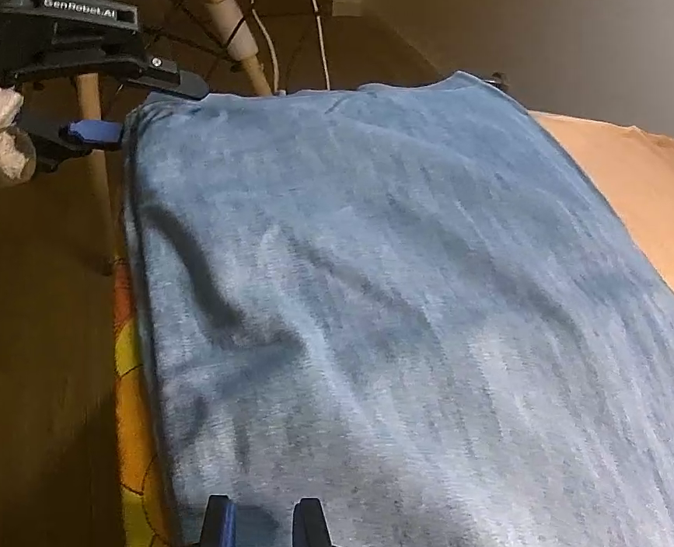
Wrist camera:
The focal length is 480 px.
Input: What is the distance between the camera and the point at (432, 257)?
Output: Close to 207 mm.
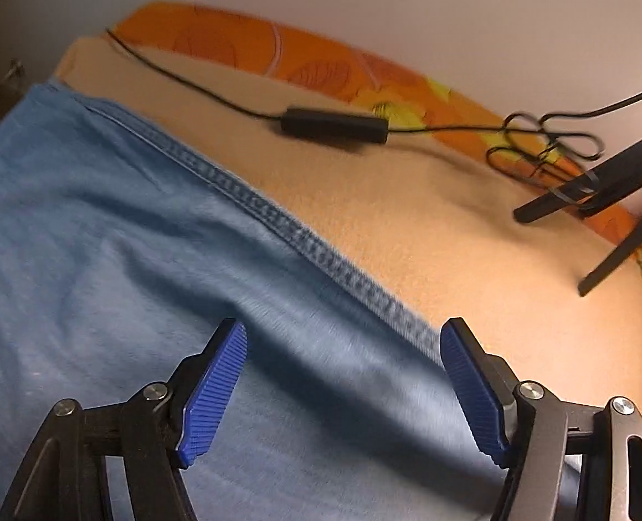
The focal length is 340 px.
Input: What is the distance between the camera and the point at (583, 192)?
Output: Close to 159 mm.
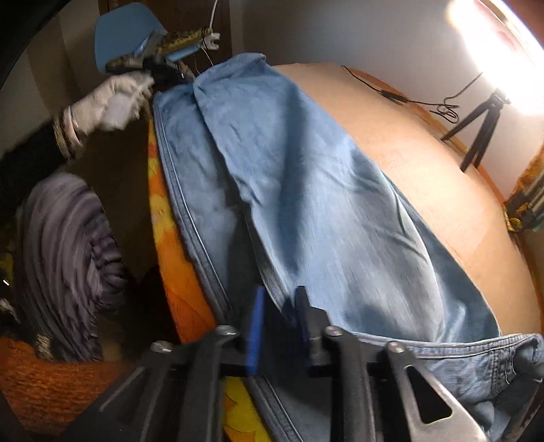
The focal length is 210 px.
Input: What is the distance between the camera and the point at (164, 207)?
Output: Close to 208 mm.
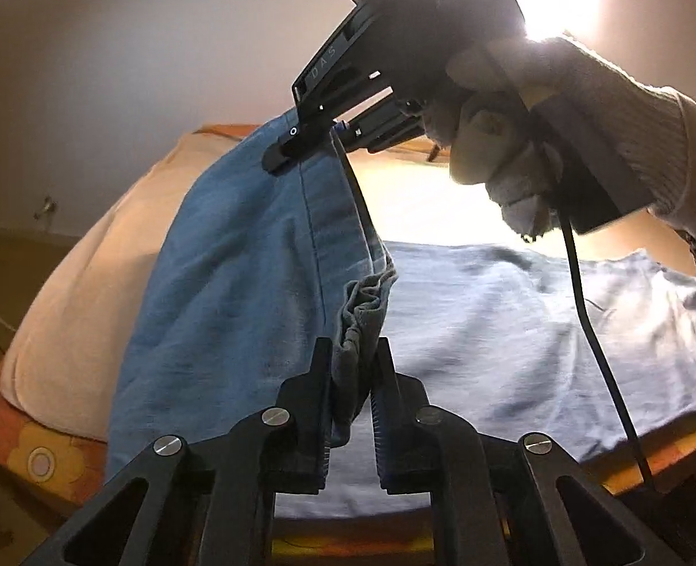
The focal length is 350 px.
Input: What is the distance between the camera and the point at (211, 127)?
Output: Close to 526 mm.
